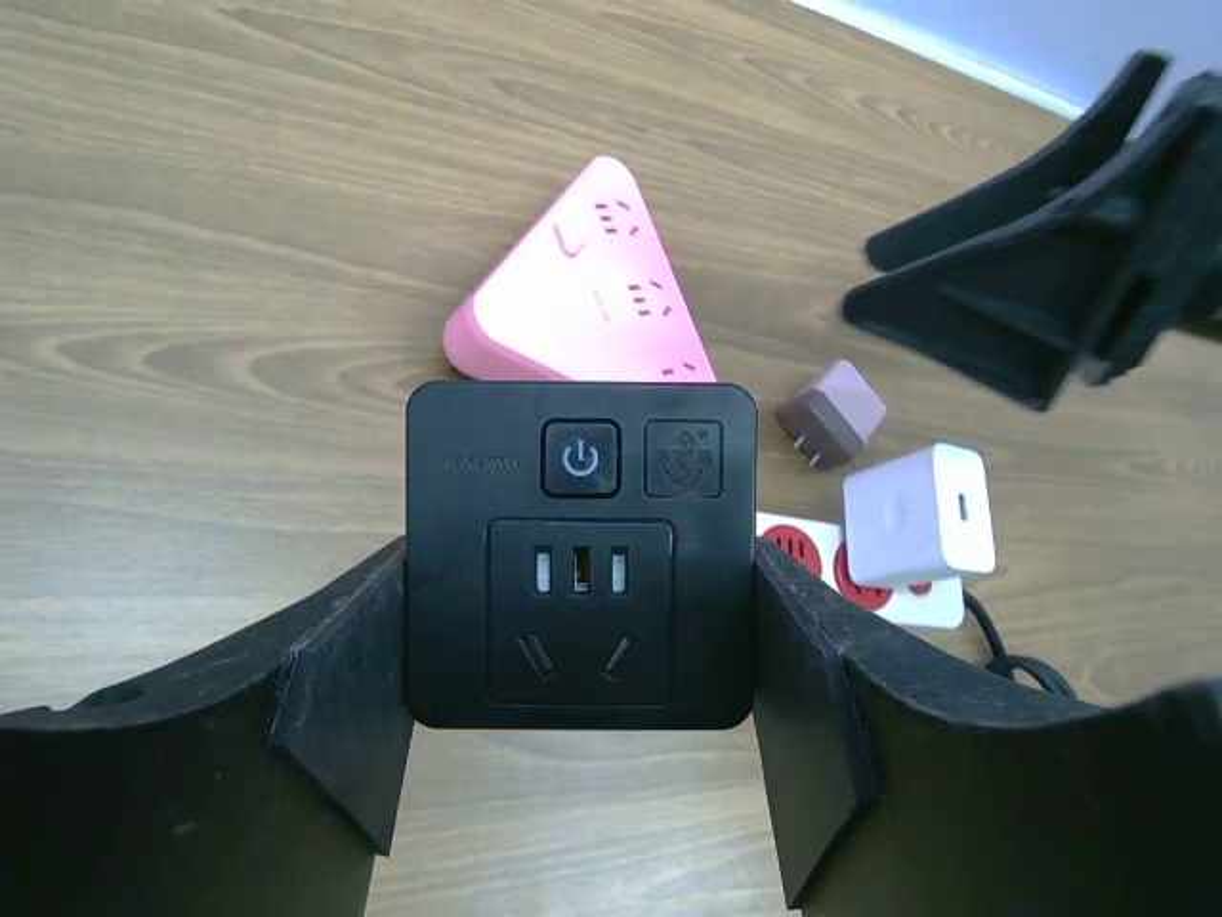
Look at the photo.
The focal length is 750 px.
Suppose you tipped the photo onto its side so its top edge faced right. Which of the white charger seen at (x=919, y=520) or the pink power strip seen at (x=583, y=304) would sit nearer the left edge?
the white charger
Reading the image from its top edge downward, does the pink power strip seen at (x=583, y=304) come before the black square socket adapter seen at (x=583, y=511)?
yes
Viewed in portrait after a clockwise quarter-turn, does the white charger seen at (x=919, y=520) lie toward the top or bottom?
bottom
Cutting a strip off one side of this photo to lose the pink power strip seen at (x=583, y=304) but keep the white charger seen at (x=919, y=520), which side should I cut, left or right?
left
